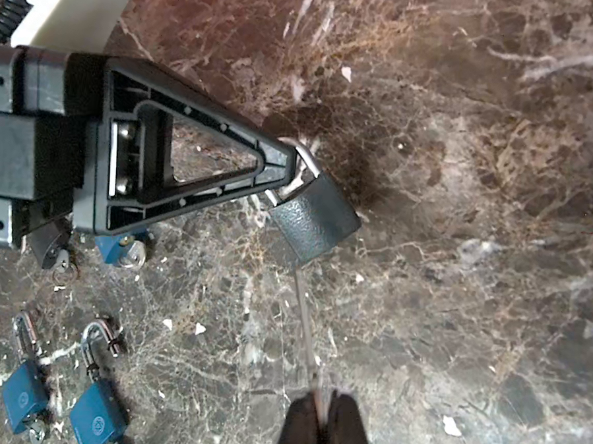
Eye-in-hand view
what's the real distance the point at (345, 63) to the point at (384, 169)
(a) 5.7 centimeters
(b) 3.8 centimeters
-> a
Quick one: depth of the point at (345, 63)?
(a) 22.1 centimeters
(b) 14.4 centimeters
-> a
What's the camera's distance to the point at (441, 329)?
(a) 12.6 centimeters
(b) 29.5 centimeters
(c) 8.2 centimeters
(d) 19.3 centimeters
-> d
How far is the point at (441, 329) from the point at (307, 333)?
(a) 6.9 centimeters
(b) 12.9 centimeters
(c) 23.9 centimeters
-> a
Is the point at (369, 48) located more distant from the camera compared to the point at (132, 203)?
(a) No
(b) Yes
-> b
